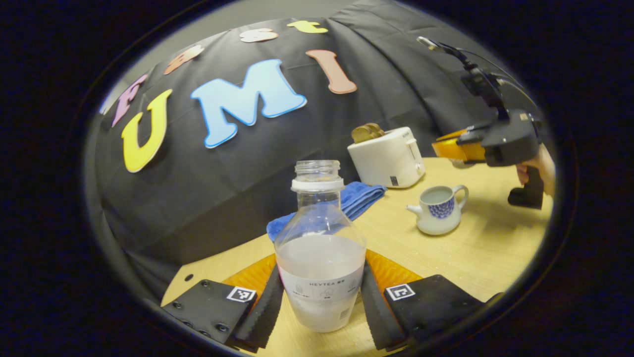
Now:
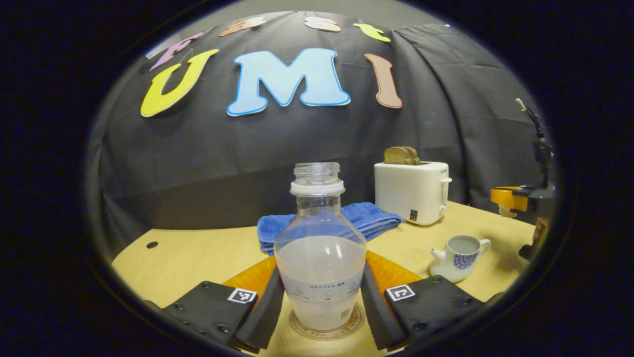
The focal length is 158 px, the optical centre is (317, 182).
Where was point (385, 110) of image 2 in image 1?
[341, 97]
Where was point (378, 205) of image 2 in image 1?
[363, 181]
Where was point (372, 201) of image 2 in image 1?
[358, 179]
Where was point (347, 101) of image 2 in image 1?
[305, 101]
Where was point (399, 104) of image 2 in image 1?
[353, 87]
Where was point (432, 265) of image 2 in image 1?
[417, 221]
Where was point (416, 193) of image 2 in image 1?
[389, 160]
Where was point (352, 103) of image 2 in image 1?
[309, 101]
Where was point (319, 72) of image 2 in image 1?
[270, 84]
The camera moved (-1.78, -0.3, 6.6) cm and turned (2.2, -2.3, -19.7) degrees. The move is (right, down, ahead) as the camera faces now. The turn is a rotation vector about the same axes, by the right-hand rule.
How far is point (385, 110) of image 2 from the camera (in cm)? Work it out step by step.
Match in image 1: (341, 97)
Lens distortion: too large to triangulate
Depth ≈ 45.1 cm
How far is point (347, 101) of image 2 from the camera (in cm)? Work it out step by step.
Match in image 1: (305, 101)
Lens distortion: too large to triangulate
Depth ≈ 41.7 cm
